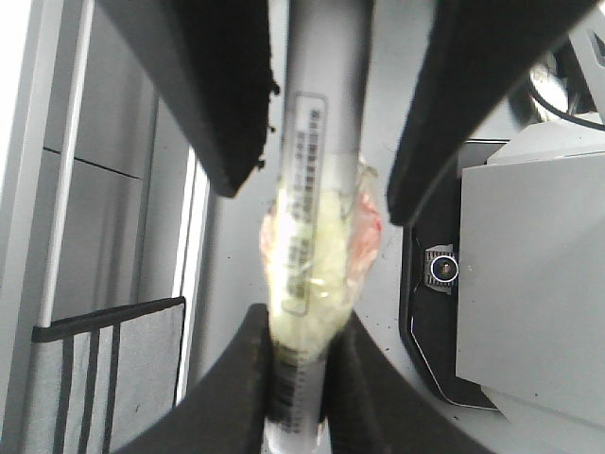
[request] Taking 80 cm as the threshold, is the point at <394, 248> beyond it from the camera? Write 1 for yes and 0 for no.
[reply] 1
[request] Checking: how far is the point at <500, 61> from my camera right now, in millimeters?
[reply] It's about 55 mm away.
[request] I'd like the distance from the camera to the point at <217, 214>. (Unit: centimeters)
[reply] 107.8 cm from the camera.
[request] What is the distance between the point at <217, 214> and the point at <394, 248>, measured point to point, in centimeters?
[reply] I get 40.9 cm.
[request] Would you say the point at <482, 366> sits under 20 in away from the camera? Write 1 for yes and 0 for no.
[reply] 0
